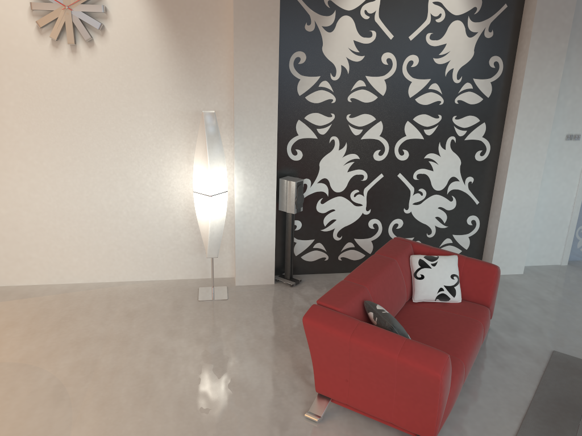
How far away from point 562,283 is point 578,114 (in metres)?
1.81

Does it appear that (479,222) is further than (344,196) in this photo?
Yes

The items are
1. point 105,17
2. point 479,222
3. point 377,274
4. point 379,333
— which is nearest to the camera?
point 379,333

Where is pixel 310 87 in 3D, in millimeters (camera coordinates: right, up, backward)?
(182, 1252, -4817)

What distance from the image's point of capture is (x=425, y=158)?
5225mm

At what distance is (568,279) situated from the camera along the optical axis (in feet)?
18.1

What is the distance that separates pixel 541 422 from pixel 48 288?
445cm

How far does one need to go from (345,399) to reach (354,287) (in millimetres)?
756

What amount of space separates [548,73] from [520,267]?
6.81ft

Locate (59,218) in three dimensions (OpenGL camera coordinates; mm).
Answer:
(-2233, -8, -4872)

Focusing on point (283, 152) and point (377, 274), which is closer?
point (377, 274)

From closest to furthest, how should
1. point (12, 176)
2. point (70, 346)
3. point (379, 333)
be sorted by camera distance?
point (379, 333) < point (70, 346) < point (12, 176)

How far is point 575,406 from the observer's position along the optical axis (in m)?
3.54

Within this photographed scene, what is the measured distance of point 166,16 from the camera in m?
4.43

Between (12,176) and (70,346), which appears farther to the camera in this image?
(12,176)

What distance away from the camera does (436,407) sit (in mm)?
2931

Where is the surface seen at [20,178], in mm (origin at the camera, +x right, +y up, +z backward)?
(-2523, 368, -4696)

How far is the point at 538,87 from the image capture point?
195 inches

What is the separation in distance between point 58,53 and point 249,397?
3329mm

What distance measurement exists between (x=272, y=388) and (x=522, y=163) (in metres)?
3.45

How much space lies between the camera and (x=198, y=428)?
3.24 metres

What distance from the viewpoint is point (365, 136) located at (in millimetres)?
5056

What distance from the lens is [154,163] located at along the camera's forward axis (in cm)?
483
